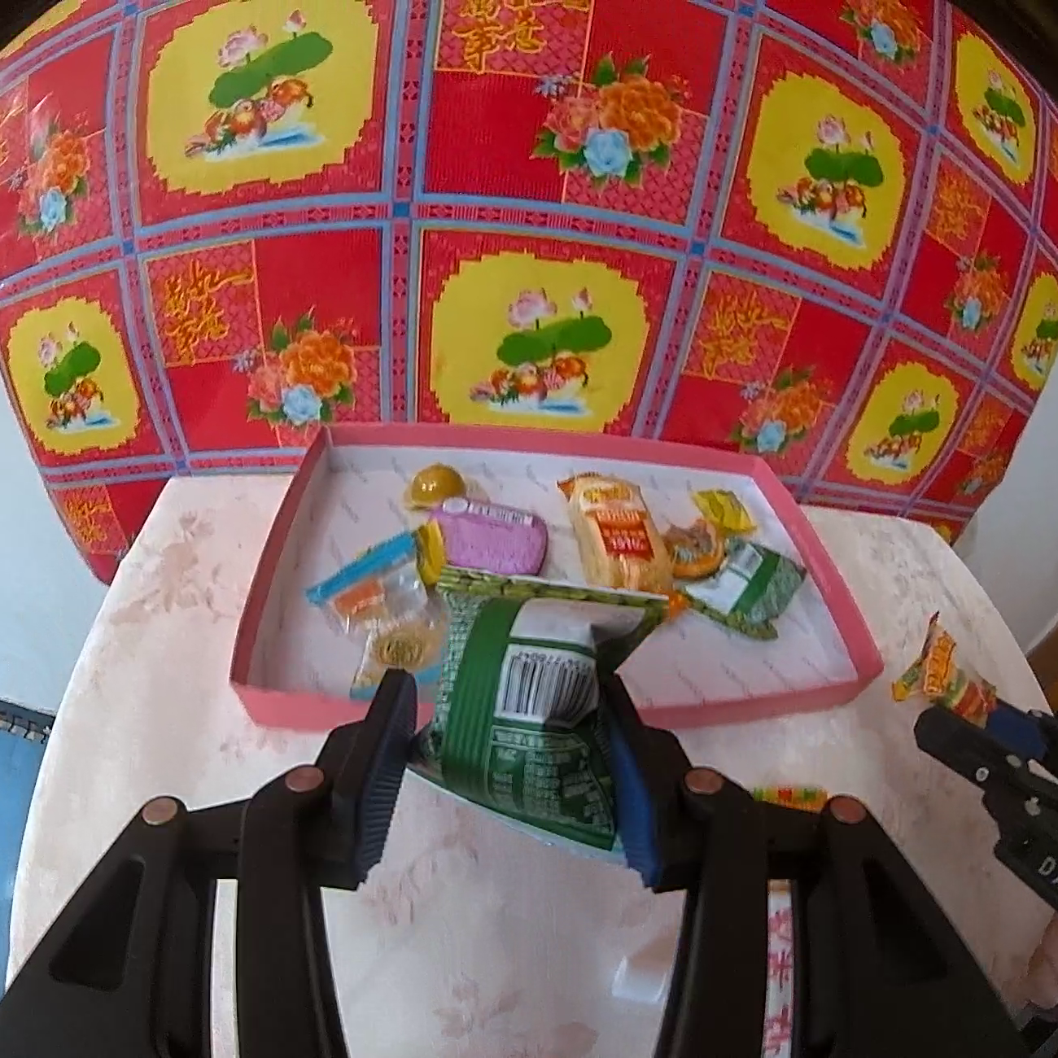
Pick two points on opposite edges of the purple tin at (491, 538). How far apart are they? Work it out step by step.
Physical size ≈ 5.0 cm
Edge pixels: (440, 529), (547, 548)
Apparent size = √((547 - 440)² + (548 - 529)²) = 109 px
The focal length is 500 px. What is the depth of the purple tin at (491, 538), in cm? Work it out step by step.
Depth = focal length · physical size / apparent size = 500 · 5.0 / 109 = 22.9 cm
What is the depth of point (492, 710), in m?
0.09
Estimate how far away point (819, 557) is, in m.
0.23
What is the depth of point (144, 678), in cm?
17.1
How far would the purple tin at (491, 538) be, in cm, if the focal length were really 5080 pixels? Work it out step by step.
Depth = focal length · physical size / apparent size = 5080 · 5.0 / 109 = 233.0 cm
